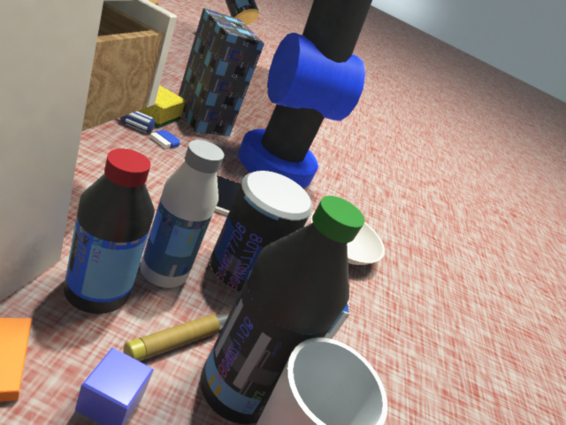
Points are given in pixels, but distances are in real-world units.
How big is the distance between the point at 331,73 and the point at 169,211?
322 millimetres

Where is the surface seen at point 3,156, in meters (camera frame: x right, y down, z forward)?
(-0.168, -0.034, 0.260)

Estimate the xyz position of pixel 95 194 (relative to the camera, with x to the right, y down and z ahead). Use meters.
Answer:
(-0.135, -0.013, 0.311)

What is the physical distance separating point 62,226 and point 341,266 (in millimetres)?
241

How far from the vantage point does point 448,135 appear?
4.391 ft

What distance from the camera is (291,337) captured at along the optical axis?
10.98 inches

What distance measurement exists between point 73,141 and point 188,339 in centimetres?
18.1

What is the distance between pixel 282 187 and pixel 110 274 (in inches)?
6.93

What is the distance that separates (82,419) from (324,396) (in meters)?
0.17

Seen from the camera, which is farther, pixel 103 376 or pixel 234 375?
pixel 234 375

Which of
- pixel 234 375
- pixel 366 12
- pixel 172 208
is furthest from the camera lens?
pixel 366 12

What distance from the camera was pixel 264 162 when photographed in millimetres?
631

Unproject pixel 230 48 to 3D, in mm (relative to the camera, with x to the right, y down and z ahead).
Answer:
(-75, -235, 620)

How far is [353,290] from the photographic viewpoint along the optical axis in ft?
1.72

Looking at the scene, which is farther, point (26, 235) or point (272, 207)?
point (272, 207)

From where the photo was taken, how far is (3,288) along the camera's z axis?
330mm

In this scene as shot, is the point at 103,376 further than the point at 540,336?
No

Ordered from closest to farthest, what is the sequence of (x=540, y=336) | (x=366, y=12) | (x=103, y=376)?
1. (x=103, y=376)
2. (x=366, y=12)
3. (x=540, y=336)

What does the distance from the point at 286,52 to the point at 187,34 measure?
59.6cm

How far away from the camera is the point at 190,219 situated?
0.37 metres

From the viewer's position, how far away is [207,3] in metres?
1.44

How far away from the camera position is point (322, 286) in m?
0.27

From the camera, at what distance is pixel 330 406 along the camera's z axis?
0.989ft
